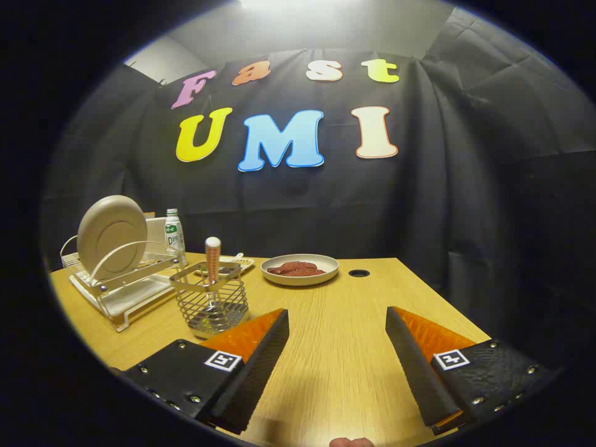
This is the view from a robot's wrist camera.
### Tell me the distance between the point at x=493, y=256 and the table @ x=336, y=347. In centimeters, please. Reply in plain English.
A string stretched from the point at x=493, y=256 to the table @ x=336, y=347 would measure 62.9 centimeters.

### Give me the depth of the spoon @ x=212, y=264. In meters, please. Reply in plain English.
The spoon @ x=212, y=264 appears at a camera distance of 0.192 meters.

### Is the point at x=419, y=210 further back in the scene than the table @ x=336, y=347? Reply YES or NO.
YES.

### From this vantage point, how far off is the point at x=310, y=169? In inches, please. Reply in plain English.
Relative to the camera, the point at x=310, y=169 sits at a depth of 29.4 inches.

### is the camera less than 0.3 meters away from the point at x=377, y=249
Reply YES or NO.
NO.

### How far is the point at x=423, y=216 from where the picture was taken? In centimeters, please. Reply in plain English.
The point at x=423, y=216 sits 65.6 centimeters from the camera.

